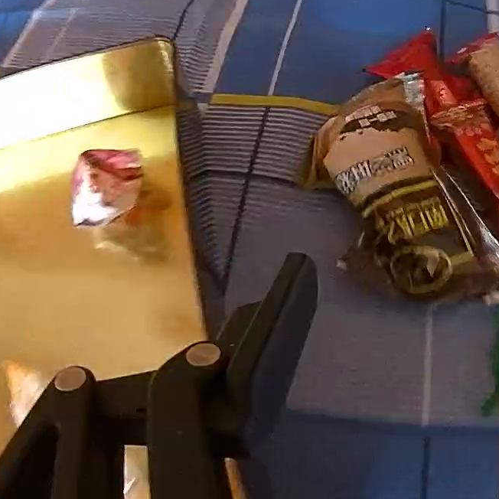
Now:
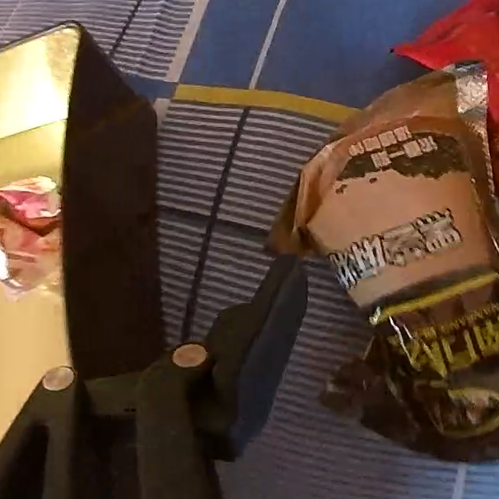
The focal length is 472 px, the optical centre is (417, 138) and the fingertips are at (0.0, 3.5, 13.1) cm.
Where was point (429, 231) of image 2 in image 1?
[395, 158]
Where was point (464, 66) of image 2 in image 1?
[410, 75]
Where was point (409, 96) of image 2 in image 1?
[377, 91]
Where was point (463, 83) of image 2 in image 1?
[409, 85]
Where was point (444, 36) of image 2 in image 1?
[396, 60]
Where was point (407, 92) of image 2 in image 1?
[376, 90]
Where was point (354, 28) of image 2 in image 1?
[336, 57]
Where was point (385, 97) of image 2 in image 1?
[362, 93]
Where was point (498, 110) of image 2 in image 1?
[431, 102]
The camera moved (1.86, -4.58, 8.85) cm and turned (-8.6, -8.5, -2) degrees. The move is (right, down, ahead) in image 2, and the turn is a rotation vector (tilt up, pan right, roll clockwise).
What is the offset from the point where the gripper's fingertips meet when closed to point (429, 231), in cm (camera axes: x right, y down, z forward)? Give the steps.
Same point in image 1: (395, 158)
Lens distortion: small
Corrected for the turn = (395, 158) rotated by (8.6, 8.5, 2) degrees = (466, 87)
Shift in y = 87 − 231 = -144 px
Pixels from centre = 87 − 138 = -51 px
Depth = (focal length × move down − pixels from centre × move ahead) ÷ shift = (472 × (-4.58) − (-51) × 8.85) ÷ (-144) = (-2161.76 − (-451.35)) ÷ (-144) = -1710.41 ÷ (-144) = 11.9 cm
Right of the camera = (x − centre x) × depth ÷ focal length = (429 − 417) × 11.9 ÷ 472 = 0.3 cm
Down from the camera = (y − centre y) × depth ÷ focal length = (231 − 138) × 11.9 ÷ 472 = 2.3 cm
Offset = (right, down, depth) − fingertips = (0.3, 2.3, 11.9) − (0.0, 3.5, 13.1) = (0.3, -1.2, -1.2) cm
Between the fingers? maybe
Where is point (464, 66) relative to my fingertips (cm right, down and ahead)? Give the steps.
Same point in image 1: (410, 75)
Lens distortion: small
Corrected for the turn = (410, 75) rotated by (8.6, 8.5, 2) degrees = (485, 1)
Shift in y = 1 − 66 = -65 px
Pixels from centre = 1 − 138 = -137 px
Depth = (focal length × move down − pixels from centre × move ahead) ÷ shift = (472 × (-4.58) − (-137) × 8.85) ÷ (-65) = (-2161.76 − (-1212.45)) ÷ (-65) = -949.31 ÷ (-65) = 14.6 cm
Right of the camera = (x − centre x) × depth ÷ focal length = (464 − 417) × 14.6 ÷ 472 = 1.5 cm
Down from the camera = (y − centre y) × depth ÷ focal length = (66 − 138) × 14.6 ÷ 472 = -2.2 cm
Offset = (right, down, depth) − fingertips = (1.5, -2.2, 14.6) − (0.0, 3.5, 13.1) = (1.5, -5.7, 1.5) cm
Between the fingers? no
